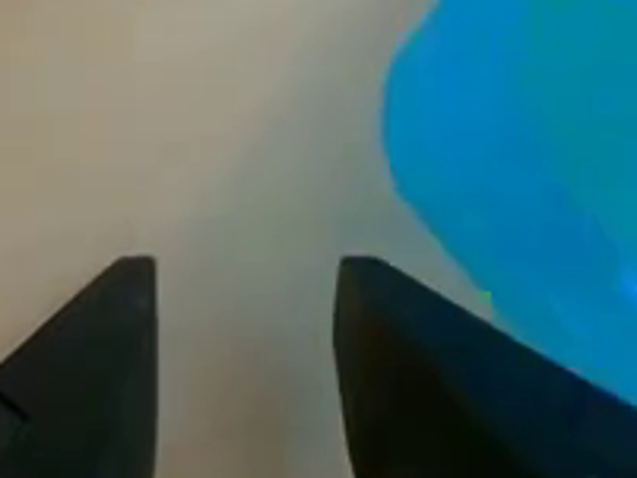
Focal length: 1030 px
(1) What's the z-distance of the surface at (242, 20) from the camera (centimetres)?
Solution: Depth: 13.0 centimeters.
(2) Depth reading at the surface at (372, 352) (centimetres)?
Solution: Roughly 9.1 centimeters from the viewpoint.
(3) In this picture, how far from the camera is the surface at (499, 273) (centimetres)?
Solution: I'd estimate 13.4 centimeters.
